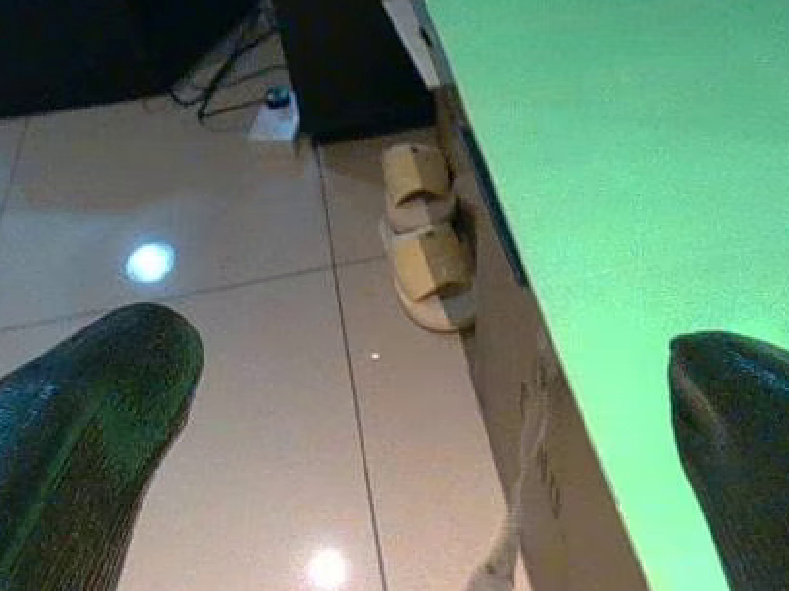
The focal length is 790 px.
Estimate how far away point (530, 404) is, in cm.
60.6
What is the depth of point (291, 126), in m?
1.263
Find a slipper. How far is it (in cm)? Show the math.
Pixel: (431, 262)
Edges: (420, 227), (448, 332)
Apparent size = sqrt((448 - 420)^2 + (332 - 227)^2) = 109 px
True size: about 14.0 cm
Distance = focal length * true size / apparent size = 790 * 14.0 / 109 = 101.5 cm
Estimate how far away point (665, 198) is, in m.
0.344
